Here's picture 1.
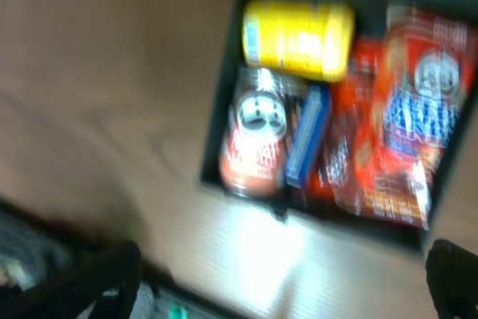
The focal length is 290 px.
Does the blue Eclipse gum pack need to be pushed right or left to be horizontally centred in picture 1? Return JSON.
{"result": "left"}
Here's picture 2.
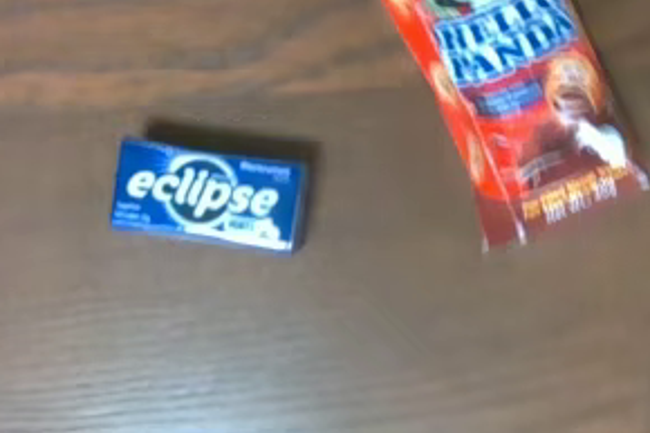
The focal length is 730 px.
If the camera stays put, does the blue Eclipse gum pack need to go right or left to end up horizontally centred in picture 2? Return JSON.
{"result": "right"}
